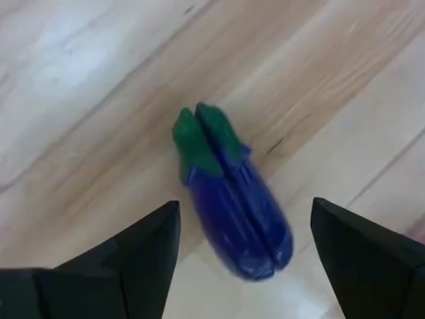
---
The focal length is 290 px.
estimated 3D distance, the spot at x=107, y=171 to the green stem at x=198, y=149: 42 millimeters
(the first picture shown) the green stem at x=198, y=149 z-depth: 105 millimeters
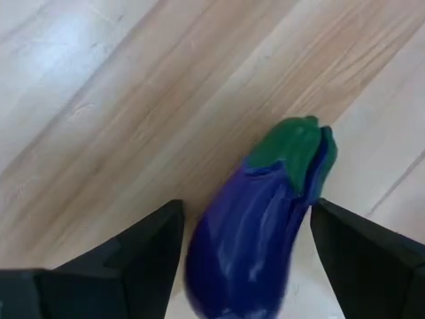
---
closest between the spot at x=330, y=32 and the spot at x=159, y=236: the spot at x=159, y=236
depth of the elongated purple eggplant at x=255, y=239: 89 millimeters
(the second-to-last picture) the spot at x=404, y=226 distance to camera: 162 millimeters
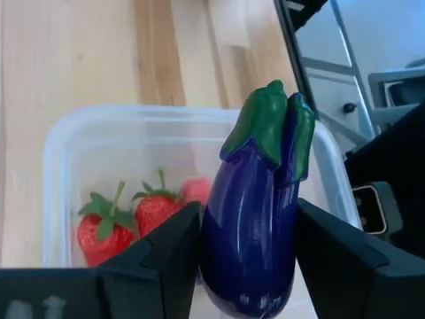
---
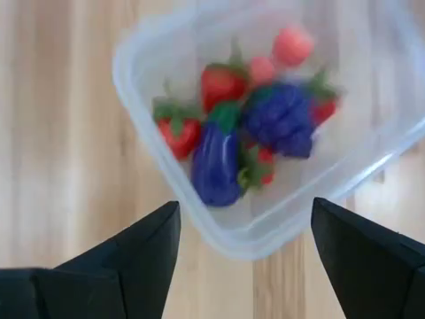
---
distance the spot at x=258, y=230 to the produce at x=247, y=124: 86 millimeters
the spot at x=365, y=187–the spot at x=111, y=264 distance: 248 millimeters
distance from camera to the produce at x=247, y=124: 197 millimeters
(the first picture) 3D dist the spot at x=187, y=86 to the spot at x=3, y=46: 68 millimeters
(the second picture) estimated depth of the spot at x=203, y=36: 95 millimeters
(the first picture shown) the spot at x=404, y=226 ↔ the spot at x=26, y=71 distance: 202 millimeters
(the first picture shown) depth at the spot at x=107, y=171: 120 millimeters
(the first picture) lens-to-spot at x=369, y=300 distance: 70 millimeters
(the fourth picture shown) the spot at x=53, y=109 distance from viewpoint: 195 millimeters
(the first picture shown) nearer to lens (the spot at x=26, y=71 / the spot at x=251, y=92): the spot at x=26, y=71
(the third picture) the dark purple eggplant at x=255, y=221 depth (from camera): 84 millimeters
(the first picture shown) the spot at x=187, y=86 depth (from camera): 121 millimeters
